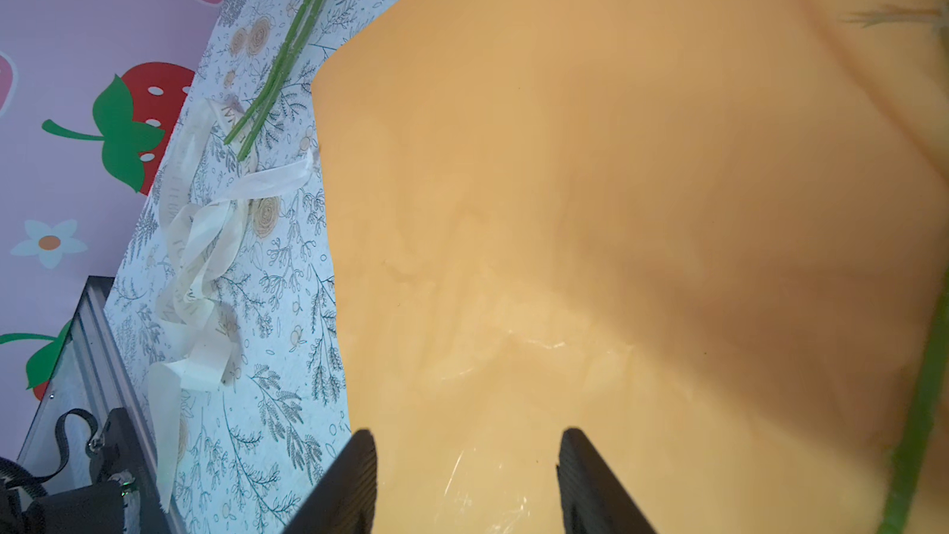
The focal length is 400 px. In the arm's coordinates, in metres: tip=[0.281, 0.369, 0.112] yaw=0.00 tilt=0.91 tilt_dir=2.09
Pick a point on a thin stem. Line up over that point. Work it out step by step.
Thin stem: at (912, 427)
Spot straight below the gripper: (583, 408)
Error right in the image ≈ 0.100 m
Error up in the image ≈ 0.001 m
Image right, in the arm's axes = (cos(yaw), sin(yaw)) = (cos(0.00), sin(0.00)) = (1.000, 0.000)
Image up, in the arm's axes = (-sin(yaw), cos(yaw)) = (0.000, 1.000)
Move = error right · image right + error up · image up = 0.100 · (1.000, 0.000) + 0.001 · (0.000, 1.000) = (0.100, 0.001) m
New position = tip + move = (0.281, 0.369) + (0.100, 0.001) = (0.381, 0.370) m
Distance to move = √(0.100² + 0.001²) = 0.100 m
Lined up to begin with (within 0.02 m)? 0.100 ≥ 0.02, so no
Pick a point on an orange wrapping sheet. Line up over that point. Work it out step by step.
Orange wrapping sheet: at (647, 176)
Spot straight below the gripper: (583, 408)
Error right in the image ≈ 0.037 m
Error up in the image ≈ 0.090 m
Image right, in the arm's axes = (cos(yaw), sin(yaw)) = (cos(0.00), sin(0.00)) = (1.000, 0.000)
Image up, in the arm's axes = (-sin(yaw), cos(yaw)) = (0.000, 1.000)
Move = error right · image right + error up · image up = 0.037 · (1.000, 0.000) + 0.090 · (0.000, 1.000) = (0.037, 0.090) m
New position = tip + move = (0.281, 0.369) + (0.037, 0.090) = (0.318, 0.459) m
Distance to move = √(0.037² + 0.090²) = 0.097 m
Lined up to begin with (within 0.02 m)? 0.097 ≥ 0.02, so no
